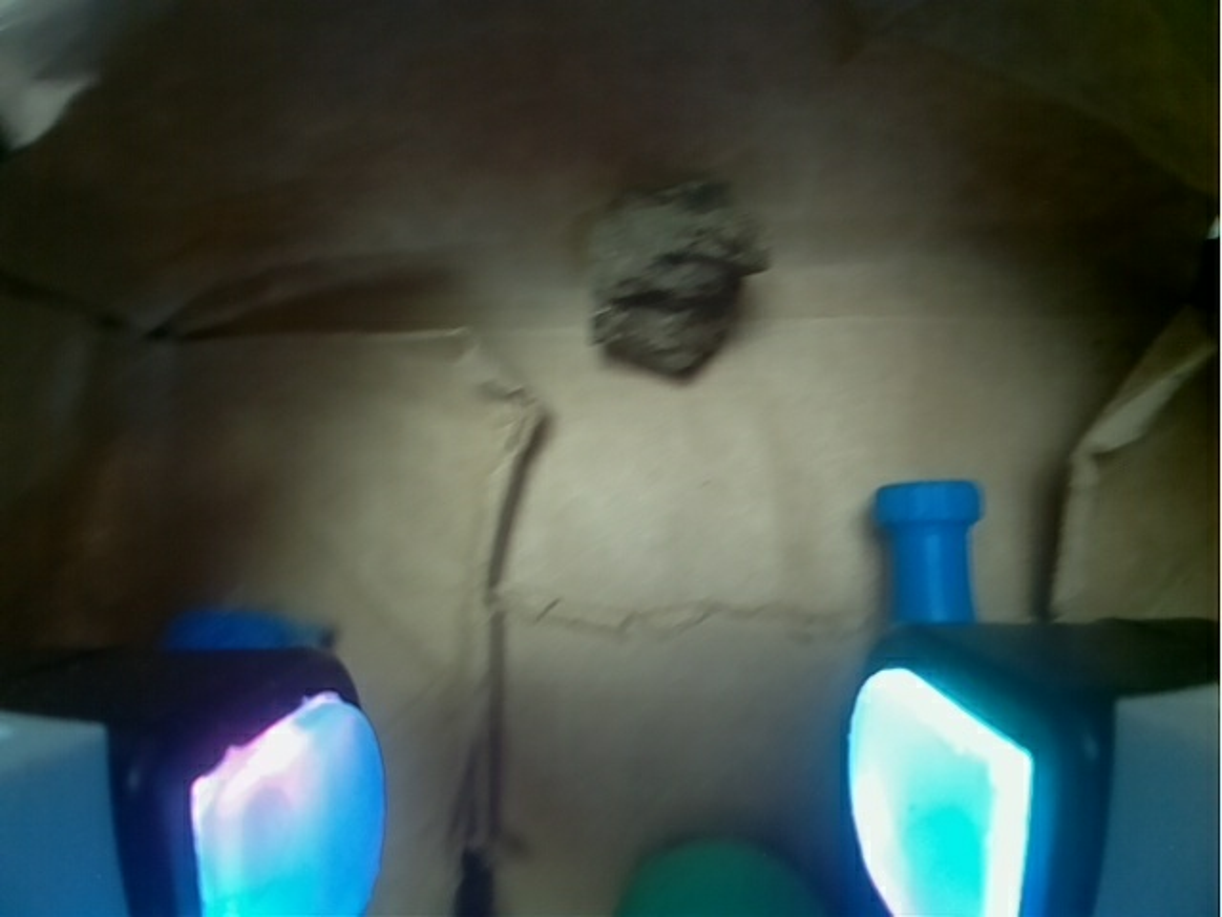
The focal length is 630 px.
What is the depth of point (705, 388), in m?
0.131
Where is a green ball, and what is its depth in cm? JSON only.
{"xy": [716, 885], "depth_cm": 9.6}
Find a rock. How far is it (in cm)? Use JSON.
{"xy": [667, 277], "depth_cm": 11.0}
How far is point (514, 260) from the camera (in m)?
0.137
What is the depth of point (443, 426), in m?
0.135
